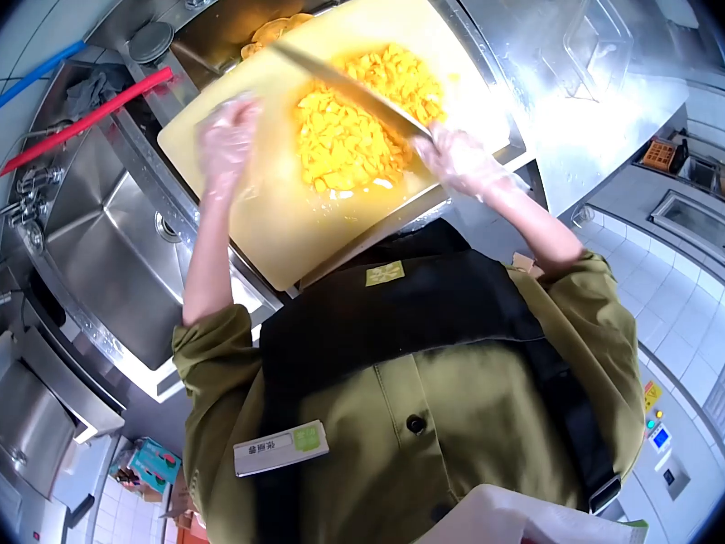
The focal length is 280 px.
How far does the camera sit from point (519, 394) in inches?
6.22

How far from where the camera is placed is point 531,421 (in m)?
0.14

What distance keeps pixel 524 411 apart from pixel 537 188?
1.509 feet

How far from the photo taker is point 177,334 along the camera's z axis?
26.8 centimetres

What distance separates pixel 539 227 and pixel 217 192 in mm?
368

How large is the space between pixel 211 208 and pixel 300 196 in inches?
5.52

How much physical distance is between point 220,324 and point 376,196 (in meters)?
0.27

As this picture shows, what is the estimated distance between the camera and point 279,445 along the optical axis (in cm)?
15.6

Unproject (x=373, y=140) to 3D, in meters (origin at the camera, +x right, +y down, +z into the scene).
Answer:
(0.016, -0.173, 0.341)

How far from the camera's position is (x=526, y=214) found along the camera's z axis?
0.29m

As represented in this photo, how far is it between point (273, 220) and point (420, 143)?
22.7 cm

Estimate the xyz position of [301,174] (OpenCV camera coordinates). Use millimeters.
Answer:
(-85, -136, 366)

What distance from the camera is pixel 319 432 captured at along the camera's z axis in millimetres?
162

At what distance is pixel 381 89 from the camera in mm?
322

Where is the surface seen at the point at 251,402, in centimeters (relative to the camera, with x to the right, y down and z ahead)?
(-8.7, 10.3, 19.2)

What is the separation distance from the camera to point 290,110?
1.042ft

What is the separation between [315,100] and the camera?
1.033 ft

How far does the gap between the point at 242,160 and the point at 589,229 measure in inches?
77.06
